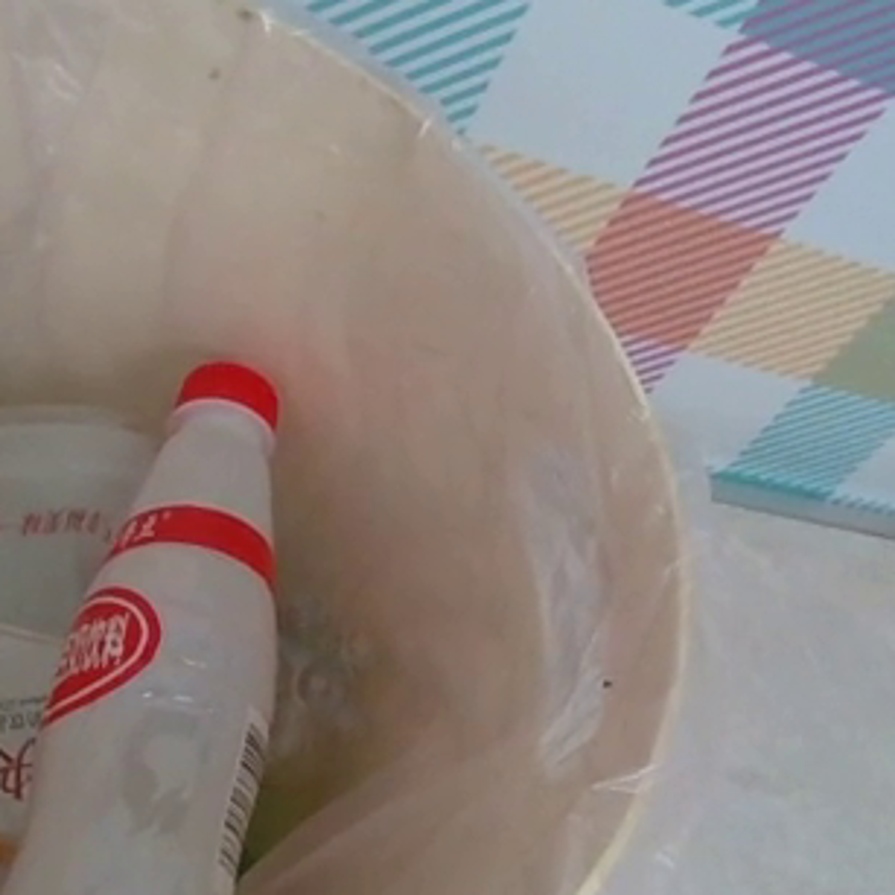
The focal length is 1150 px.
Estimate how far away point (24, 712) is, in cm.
30.1
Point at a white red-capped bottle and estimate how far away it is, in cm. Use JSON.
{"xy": [123, 791], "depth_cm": 25.6}
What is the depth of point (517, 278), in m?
0.274
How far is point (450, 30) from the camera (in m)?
0.463
